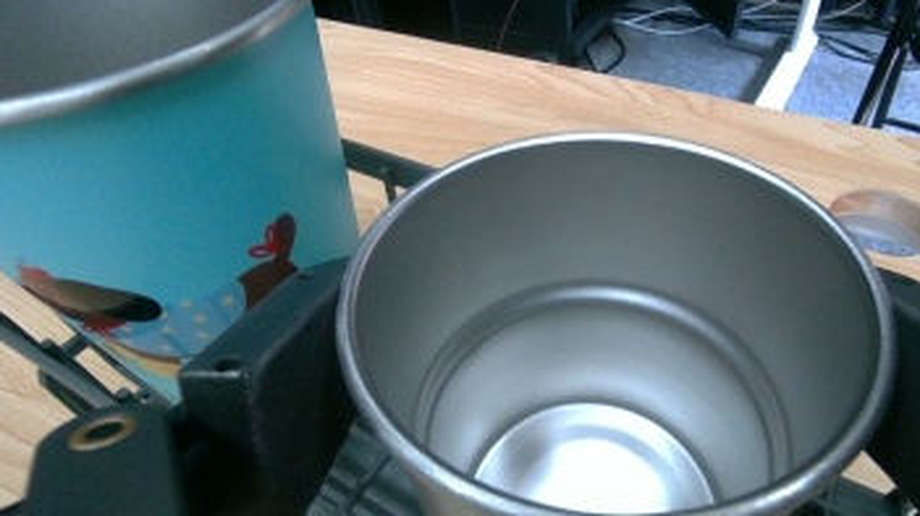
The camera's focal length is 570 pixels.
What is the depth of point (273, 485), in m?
0.065
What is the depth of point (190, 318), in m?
0.113
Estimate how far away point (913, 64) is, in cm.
156.4
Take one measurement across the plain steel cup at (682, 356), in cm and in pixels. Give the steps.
True span ≈ 7.0 cm
Edges: (342, 356), (892, 356)
Span in pixels = 892 - 342 = 550 px
